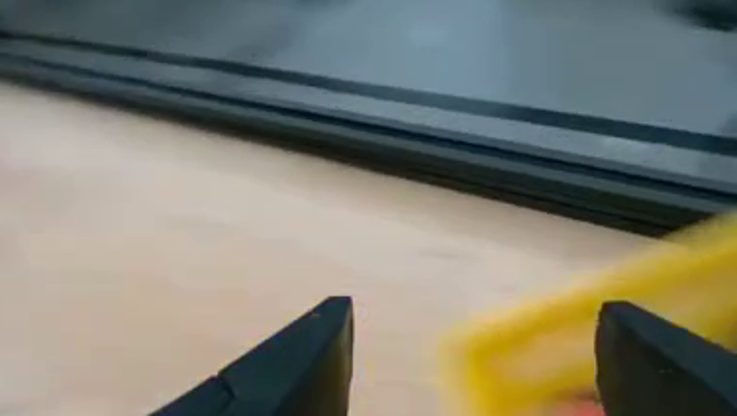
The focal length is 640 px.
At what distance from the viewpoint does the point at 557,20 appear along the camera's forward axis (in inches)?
82.78

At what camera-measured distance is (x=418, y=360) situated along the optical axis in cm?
23.0

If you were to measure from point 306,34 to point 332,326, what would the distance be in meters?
2.451

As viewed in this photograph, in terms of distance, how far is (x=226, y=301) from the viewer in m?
0.276

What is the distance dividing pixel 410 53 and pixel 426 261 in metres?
1.971

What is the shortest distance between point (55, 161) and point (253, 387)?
1.224 ft

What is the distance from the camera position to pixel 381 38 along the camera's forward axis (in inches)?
90.16

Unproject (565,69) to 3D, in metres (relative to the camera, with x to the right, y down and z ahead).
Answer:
(0.595, -0.416, 1.873)

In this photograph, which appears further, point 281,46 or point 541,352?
point 281,46

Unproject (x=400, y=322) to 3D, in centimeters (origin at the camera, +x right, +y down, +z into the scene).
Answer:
(1.3, 4.4, 24.4)

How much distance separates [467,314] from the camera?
0.239 metres

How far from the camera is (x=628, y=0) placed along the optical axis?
209.9 centimetres

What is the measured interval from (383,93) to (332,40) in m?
0.484

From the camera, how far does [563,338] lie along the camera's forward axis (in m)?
0.176

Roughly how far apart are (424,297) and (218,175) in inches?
5.92

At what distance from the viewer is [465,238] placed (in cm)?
27.0

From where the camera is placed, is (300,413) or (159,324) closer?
(300,413)

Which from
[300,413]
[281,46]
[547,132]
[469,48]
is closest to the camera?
[300,413]

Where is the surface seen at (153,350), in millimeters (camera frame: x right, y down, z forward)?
(-88, 58, 264)

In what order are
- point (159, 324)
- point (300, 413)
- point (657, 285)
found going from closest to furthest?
point (300, 413), point (657, 285), point (159, 324)

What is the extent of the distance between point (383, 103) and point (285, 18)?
872 mm

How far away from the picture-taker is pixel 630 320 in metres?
0.090
